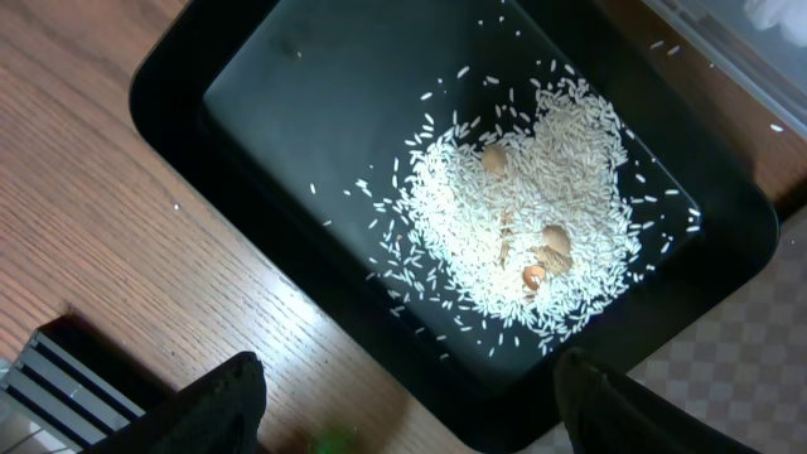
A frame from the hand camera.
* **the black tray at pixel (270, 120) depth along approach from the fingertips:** 16 centimetres
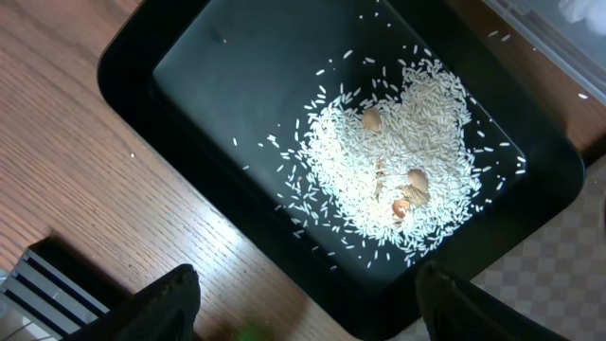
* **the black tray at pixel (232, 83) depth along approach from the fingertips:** 16 centimetres
